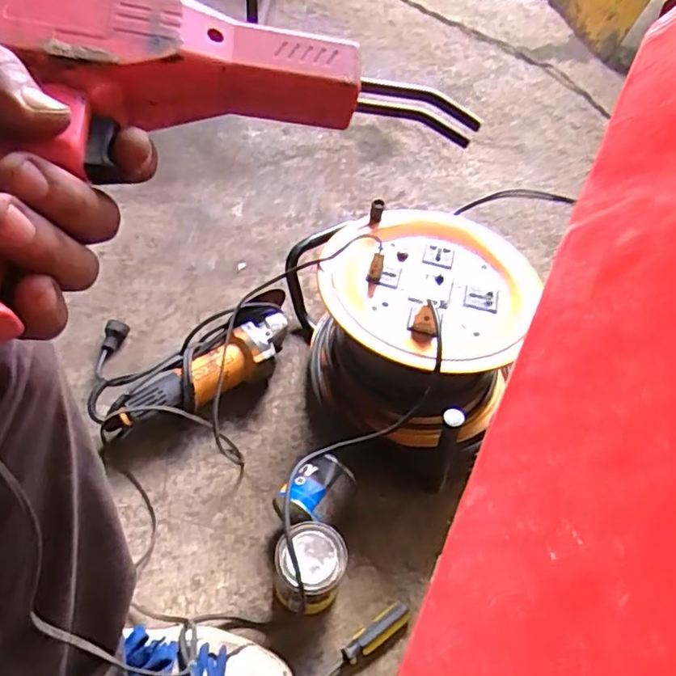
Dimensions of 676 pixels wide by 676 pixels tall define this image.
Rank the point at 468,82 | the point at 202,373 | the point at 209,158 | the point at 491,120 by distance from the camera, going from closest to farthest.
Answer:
the point at 202,373 < the point at 209,158 < the point at 491,120 < the point at 468,82

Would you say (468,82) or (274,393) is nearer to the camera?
(274,393)

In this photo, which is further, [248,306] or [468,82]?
[468,82]

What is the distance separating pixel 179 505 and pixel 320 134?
91.5 cm

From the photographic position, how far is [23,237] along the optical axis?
195 millimetres

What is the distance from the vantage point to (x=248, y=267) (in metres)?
0.98

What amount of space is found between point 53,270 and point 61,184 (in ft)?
0.10

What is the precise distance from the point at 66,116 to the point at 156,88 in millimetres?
44

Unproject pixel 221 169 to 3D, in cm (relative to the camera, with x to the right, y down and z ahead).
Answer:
(-24.8, -36.0, 124.9)

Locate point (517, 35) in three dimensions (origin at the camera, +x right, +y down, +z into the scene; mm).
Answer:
(581, -978, 1889)

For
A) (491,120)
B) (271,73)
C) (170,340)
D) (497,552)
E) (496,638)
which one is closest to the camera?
(496,638)

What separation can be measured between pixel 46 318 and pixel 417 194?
107.2 centimetres

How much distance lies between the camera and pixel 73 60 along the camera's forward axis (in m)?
0.22

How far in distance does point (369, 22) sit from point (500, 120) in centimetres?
91.5

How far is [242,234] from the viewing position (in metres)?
1.06

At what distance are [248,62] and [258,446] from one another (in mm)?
592

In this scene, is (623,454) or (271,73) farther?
(271,73)

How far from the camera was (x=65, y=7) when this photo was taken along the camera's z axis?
0.23 m

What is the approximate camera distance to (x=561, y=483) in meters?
0.17

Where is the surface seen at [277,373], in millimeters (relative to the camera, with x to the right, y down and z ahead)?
(-88, 52, 852)

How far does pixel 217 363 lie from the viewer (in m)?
0.77

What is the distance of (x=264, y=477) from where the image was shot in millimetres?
740

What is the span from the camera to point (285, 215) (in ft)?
3.65
